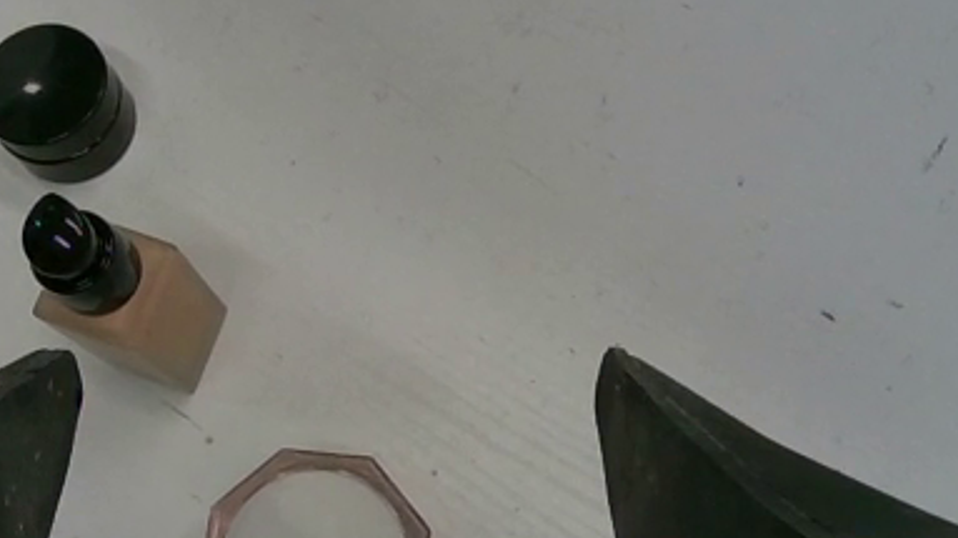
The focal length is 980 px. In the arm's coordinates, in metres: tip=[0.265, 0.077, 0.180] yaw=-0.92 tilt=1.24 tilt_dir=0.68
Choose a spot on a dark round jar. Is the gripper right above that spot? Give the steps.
Dark round jar: pixel (51, 93)
Where the gripper would land: (386, 496)
Error right in the picture: about -0.111 m
Error up in the picture: about 0.127 m
Picture right, in the arm's axes = (cos(yaw), sin(yaw)) = (cos(-0.92), sin(-0.92)) = (0.606, -0.796)
Picture up, in the arm's axes = (-sin(yaw), cos(yaw)) = (0.796, 0.606)
Move = error right * picture right + error up * picture up = -0.111 * (0.606, -0.796) + 0.127 * (0.796, 0.606) = (0.034, 0.165) m
Goal = tip + move = (0.265, 0.077) + (0.034, 0.165) = (0.299, 0.242) m
Length of the move = sqrt(0.034^2 + 0.165^2) = 0.168 m
Lined up (within 0.02 m)? 0.168 >= 0.02, so no
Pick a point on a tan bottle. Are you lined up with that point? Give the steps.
Tan bottle: pixel (121, 291)
Where the gripper would land: (386, 496)
Error right in the picture: about -0.066 m
Error up in the picture: about 0.045 m
Picture right, in the arm's axes = (cos(yaw), sin(yaw)) = (cos(-0.92), sin(-0.92)) = (0.606, -0.796)
Picture up, in the arm's axes = (-sin(yaw), cos(yaw)) = (0.796, 0.606)
Move = error right * picture right + error up * picture up = -0.066 * (0.606, -0.796) + 0.045 * (0.796, 0.606) = (-0.004, 0.080) m
Goal = tip + move = (0.265, 0.077) + (-0.004, 0.080) = (0.261, 0.157) m
Length of the move = sqrt((-0.004)^2 + 0.080^2) = 0.080 m
Lined up (within 0.02 m)? 0.080 >= 0.02, so no
